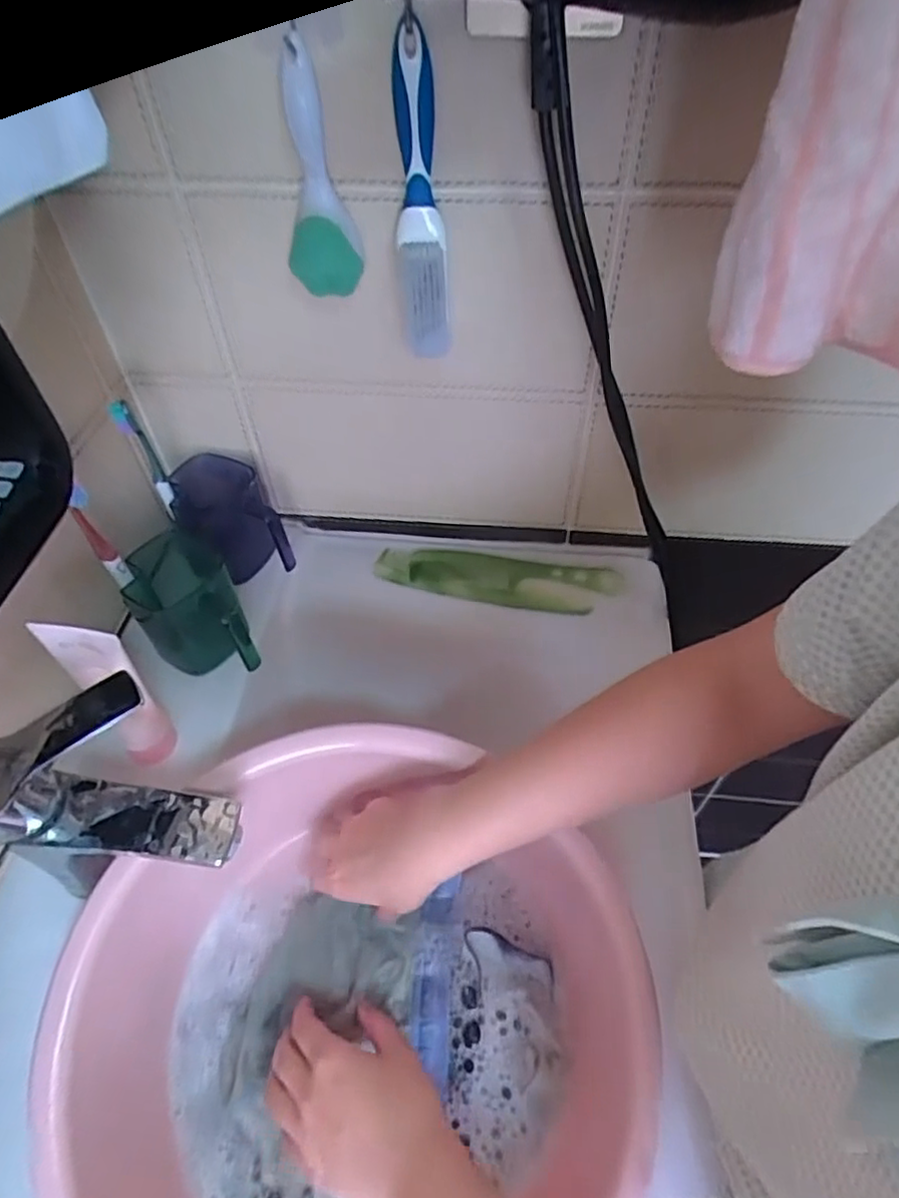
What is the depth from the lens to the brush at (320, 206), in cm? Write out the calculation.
Opposite edges: (295, 25), (310, 293)
Physical size across the view ≈ 17.3 cm
Size in pixels = √((310 - 295)² + (293 - 25)²) = 268 px
Focal length ≈ 650 px
Depth = focal length × physical size / size in pixels = 650 × 17.3 / 268 = 42.0 cm
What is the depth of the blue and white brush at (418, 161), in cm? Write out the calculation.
Opposite edges: (405, 0), (426, 356)
Physical size across the view ≈ 23.9 cm
Size in pixels = √((426 - 405)² + (356 - 0)²) = 357 px
Depth = focal length × physical size / size in pixels = 650 × 23.9 / 357 = 43.5 cm
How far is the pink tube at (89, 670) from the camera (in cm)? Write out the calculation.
Opposite edges: (46, 623), (159, 763)
Physical size across the view ≈ 13.1 cm
Size in pixels = √((159 - 46)² + (763 - 623)²) = 180 px
Depth = focal length × physical size / size in pixels = 650 × 13.1 / 180 = 47.3 cm
